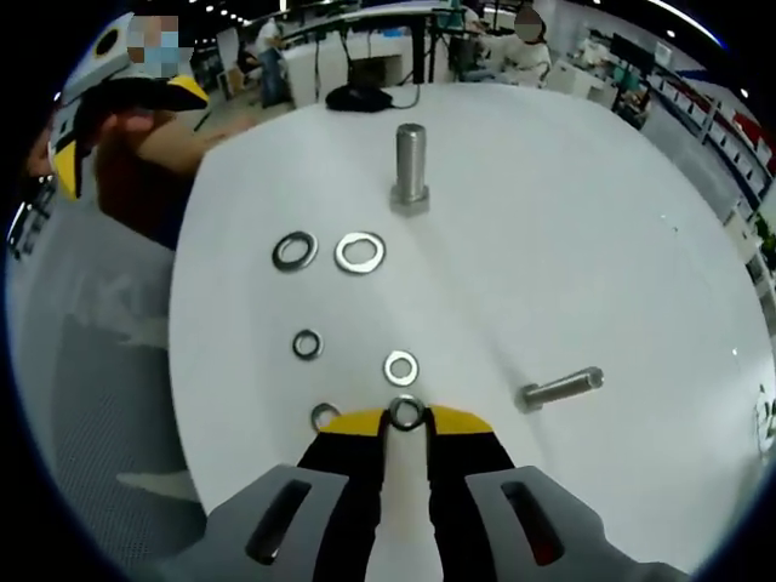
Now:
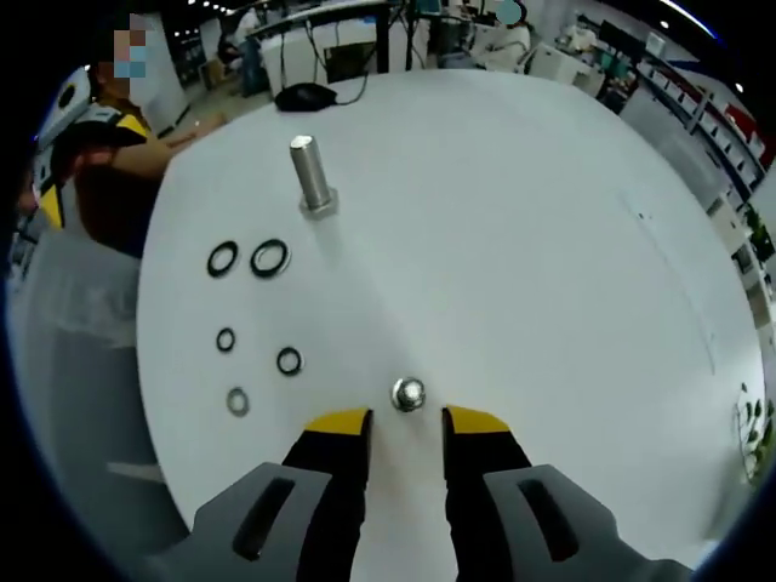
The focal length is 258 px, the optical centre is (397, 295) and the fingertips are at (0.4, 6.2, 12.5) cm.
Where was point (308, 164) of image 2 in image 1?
[413, 154]
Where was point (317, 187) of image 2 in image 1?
[414, 181]
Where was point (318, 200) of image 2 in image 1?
[412, 195]
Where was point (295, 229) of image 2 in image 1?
[383, 224]
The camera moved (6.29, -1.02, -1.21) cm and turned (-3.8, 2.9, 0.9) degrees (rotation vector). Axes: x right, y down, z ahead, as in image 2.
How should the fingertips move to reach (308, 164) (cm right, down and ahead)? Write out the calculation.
Match in image 1: (413, 154)
Lens distortion: too large to triangulate
Estimated depth ≈ 15.3 cm
Right of the camera ≈ -6.1 cm
Down from the camera ≈ -9.1 cm
Offset = (right, down, depth) − fingertips = (-6.1, -9.1, 15.3) − (0.4, 6.2, 12.5) = (-6.5, -15.3, 2.8) cm
If I closed now, would that point be between the fingertips? no
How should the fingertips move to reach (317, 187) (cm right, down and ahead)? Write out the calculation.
Match in image 1: (414, 181)
Lens distortion: too large to triangulate
Estimated depth ≈ 17.4 cm
Right of the camera ≈ -6.0 cm
Down from the camera ≈ -8.1 cm
Offset = (right, down, depth) − fingertips = (-6.0, -8.1, 17.4) − (0.4, 6.2, 12.5) = (-6.4, -14.3, 4.9) cm
If I closed now, would that point be between the fingertips? no
